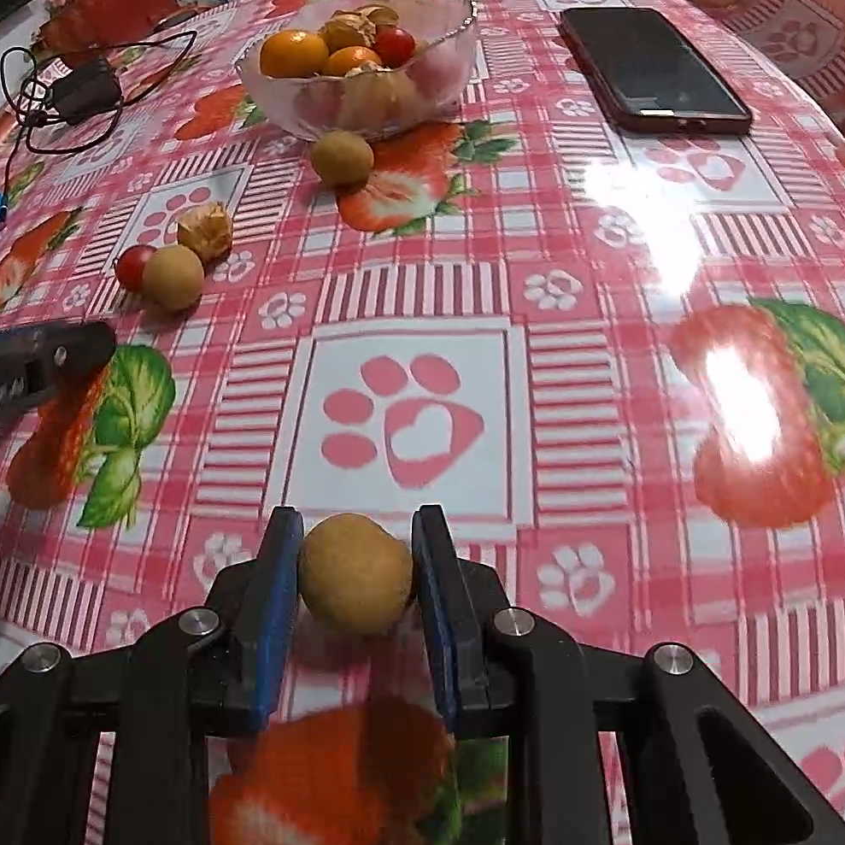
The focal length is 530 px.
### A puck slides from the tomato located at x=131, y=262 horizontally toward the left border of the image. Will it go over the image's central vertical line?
No.

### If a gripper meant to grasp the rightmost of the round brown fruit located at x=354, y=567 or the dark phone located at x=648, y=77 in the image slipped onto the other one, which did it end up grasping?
The round brown fruit.

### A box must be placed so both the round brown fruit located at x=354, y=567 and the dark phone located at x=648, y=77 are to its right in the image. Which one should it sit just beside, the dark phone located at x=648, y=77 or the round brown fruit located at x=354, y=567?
The round brown fruit.

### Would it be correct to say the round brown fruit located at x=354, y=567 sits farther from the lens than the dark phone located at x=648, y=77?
No.

